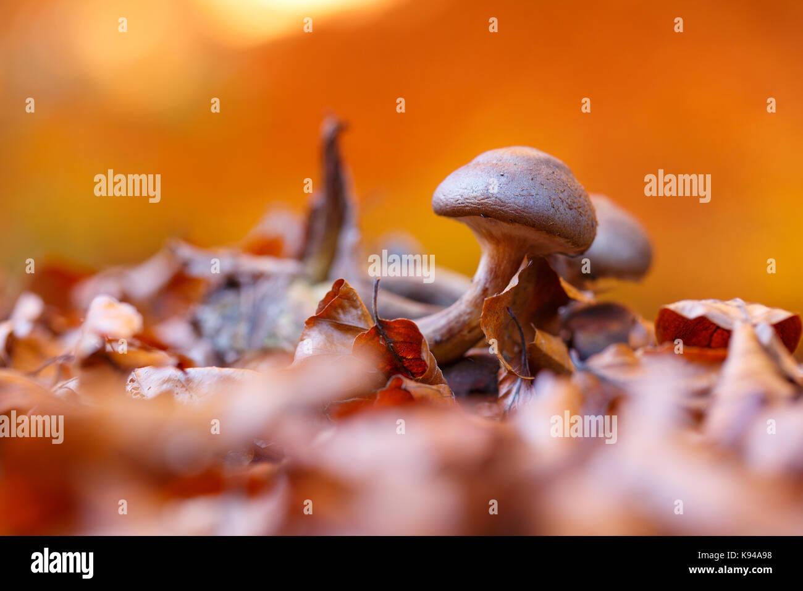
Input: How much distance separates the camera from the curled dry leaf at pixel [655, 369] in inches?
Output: about 8.5 inches
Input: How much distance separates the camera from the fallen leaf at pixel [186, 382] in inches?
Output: about 8.5 inches
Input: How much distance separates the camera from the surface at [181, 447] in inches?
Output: about 6.9 inches
